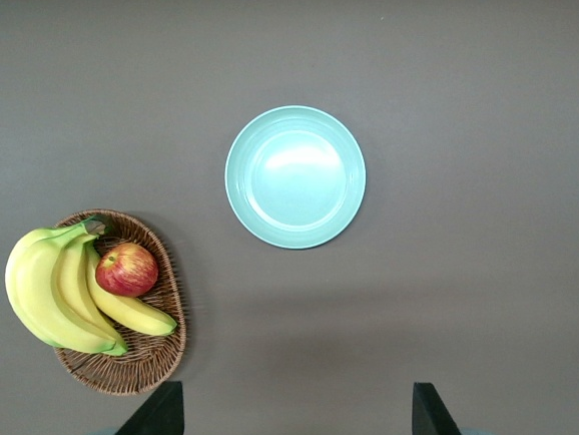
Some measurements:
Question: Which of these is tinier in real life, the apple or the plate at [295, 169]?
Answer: the apple

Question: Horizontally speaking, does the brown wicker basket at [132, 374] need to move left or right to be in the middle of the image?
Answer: right

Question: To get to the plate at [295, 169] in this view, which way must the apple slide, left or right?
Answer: right

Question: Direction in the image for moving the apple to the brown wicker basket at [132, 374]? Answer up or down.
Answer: down

